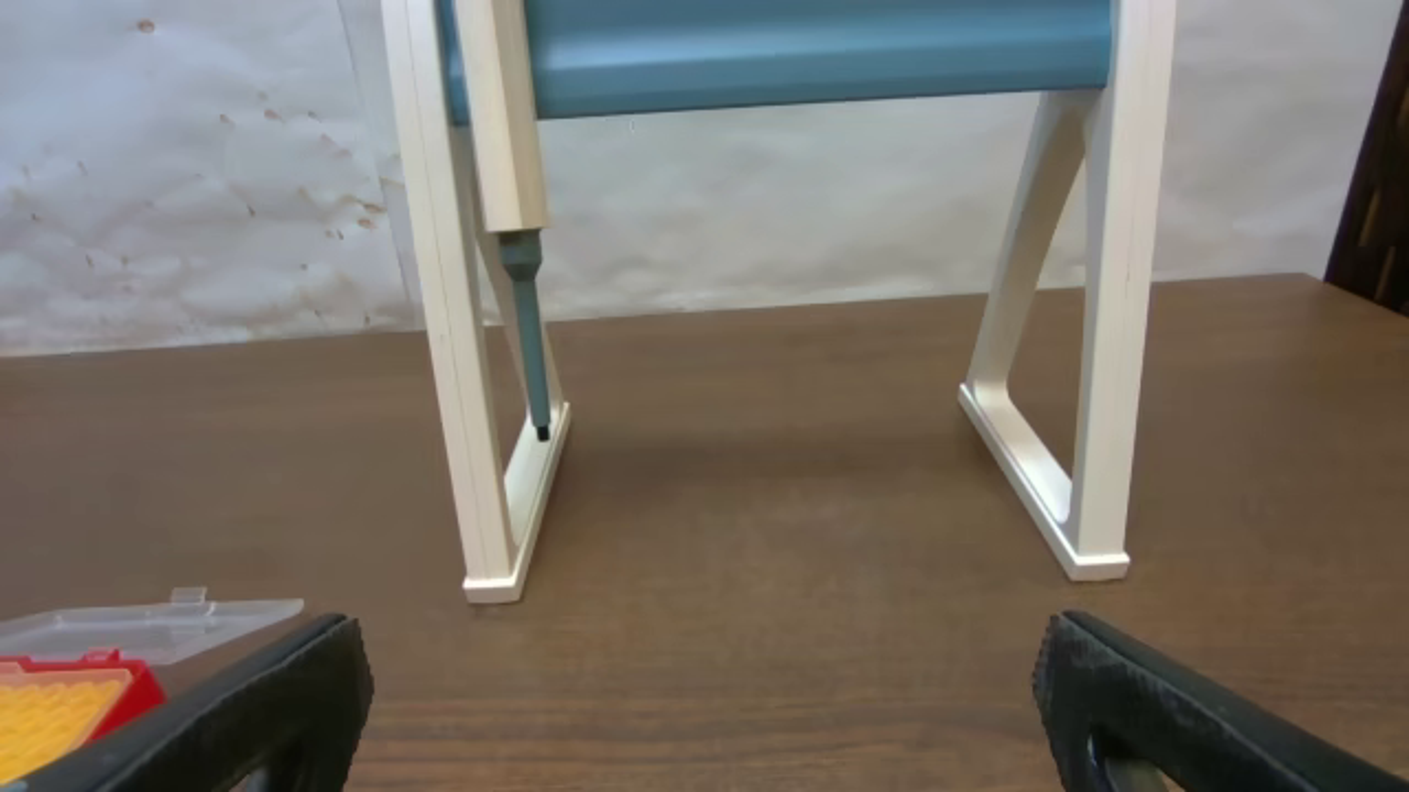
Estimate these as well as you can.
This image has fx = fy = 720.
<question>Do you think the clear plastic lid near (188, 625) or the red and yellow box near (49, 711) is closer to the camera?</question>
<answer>the red and yellow box</answer>
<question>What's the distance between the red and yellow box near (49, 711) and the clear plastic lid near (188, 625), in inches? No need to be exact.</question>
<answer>roughly 4 inches</answer>
